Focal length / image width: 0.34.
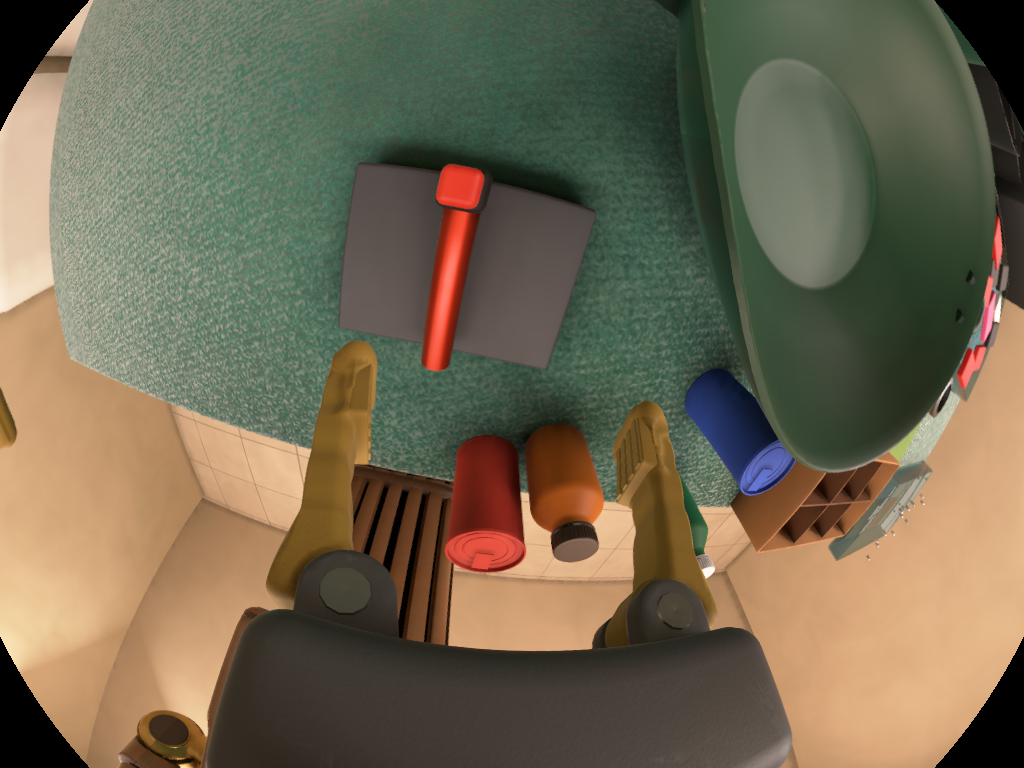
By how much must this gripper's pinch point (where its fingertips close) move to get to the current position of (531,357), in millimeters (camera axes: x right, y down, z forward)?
(17, -26, 111)

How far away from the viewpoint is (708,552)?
5.894 ft

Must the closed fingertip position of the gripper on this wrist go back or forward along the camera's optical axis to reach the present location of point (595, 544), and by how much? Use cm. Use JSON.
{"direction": "forward", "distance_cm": 8.5}

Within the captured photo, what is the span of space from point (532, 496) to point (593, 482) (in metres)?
0.05

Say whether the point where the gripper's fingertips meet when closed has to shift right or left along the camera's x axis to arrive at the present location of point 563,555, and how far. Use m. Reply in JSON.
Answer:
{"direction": "right", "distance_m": 0.040}

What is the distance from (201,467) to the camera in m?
1.31

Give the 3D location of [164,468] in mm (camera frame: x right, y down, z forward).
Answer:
(-1759, 428, 1065)

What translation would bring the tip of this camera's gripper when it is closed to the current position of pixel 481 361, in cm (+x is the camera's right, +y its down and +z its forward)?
(-2.2, -2.5, 14.5)

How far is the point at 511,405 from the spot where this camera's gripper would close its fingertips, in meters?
0.17

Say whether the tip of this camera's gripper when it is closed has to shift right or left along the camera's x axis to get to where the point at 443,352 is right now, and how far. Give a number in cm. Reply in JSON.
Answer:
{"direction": "left", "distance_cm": 3.9}

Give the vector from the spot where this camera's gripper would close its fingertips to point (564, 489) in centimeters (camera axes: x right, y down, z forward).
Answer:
(4.1, 7.0, 10.7)

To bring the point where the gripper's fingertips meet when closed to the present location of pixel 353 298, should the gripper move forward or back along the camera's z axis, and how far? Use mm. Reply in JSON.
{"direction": "forward", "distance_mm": 83}

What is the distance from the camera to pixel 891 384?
0.20m

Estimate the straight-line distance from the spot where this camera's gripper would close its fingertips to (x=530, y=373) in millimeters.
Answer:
154

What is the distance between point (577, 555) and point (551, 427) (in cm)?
11.7

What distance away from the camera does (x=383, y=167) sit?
0.18m

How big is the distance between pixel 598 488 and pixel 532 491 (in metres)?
0.05

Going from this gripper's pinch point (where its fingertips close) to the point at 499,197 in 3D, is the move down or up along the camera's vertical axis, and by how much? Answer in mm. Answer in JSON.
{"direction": "up", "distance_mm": 122}

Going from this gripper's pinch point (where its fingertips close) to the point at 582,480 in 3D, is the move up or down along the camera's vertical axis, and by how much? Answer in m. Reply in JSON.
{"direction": "down", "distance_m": 0.066}

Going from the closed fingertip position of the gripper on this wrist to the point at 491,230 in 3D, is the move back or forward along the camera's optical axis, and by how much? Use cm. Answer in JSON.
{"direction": "forward", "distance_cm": 6.6}
